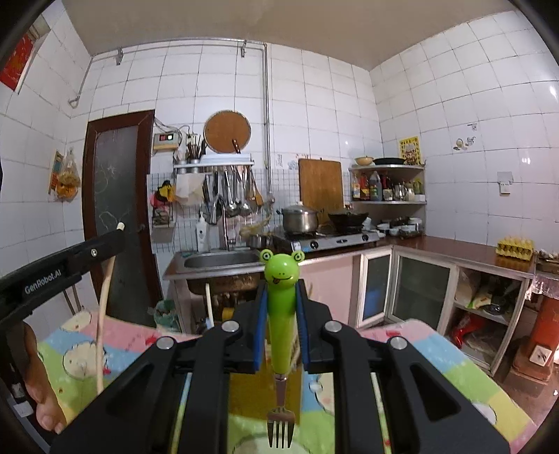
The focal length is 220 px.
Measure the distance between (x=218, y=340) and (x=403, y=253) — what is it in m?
1.570

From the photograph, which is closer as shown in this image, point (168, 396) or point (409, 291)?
point (168, 396)

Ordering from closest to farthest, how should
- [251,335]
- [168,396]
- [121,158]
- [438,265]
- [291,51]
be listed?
[168,396]
[251,335]
[438,265]
[121,158]
[291,51]

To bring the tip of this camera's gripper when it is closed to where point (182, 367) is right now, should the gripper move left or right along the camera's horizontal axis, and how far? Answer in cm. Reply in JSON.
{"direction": "left", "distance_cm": 3.5}

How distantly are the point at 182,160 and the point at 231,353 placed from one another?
1567 millimetres

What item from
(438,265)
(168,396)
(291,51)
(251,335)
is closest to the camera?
(168,396)

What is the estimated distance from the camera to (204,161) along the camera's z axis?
4.668 ft

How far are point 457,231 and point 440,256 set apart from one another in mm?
604

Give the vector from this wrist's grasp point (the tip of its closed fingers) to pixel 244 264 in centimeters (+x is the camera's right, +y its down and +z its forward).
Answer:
(-18.9, 14.9, 100.0)

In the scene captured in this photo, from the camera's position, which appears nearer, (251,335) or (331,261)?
(251,335)

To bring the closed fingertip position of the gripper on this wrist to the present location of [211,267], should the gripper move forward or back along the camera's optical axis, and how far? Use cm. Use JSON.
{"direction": "forward", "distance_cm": 93.7}

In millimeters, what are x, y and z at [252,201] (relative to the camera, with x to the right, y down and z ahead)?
(-201, -206, 1572)

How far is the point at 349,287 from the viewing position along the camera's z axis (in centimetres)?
141.8

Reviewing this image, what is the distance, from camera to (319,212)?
157.6 cm

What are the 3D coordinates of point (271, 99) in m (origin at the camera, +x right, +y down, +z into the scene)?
(-0.075, -1.116, 1.609)

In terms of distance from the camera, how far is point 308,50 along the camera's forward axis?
1.680 meters

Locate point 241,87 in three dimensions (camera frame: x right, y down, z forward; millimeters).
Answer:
(-327, -1194, 1514)

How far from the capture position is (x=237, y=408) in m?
0.236

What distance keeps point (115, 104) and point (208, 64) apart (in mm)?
863

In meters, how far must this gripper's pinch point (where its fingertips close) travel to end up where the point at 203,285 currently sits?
1.094

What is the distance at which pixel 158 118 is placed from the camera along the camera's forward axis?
4.321 feet

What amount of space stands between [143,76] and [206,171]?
111.6 cm

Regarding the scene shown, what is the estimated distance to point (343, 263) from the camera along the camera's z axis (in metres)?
1.364

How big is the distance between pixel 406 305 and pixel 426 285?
262 mm

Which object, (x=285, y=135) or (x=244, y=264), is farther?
(x=285, y=135)

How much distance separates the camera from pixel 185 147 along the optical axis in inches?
55.06

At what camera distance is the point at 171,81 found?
1.301 meters
